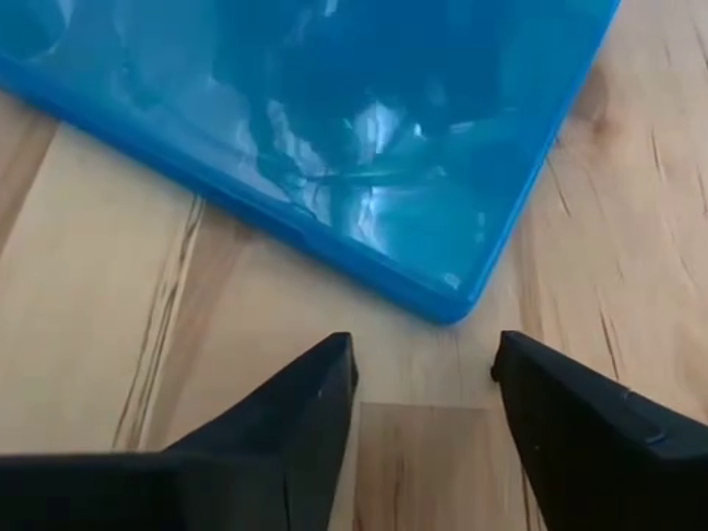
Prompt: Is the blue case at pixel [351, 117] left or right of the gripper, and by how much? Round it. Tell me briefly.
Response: Best guess: 2 centimeters left.

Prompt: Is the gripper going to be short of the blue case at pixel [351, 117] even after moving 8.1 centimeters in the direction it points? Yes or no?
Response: No

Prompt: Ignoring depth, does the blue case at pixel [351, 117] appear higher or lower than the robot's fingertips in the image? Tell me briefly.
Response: The blue case at pixel [351, 117] is higher in the image.

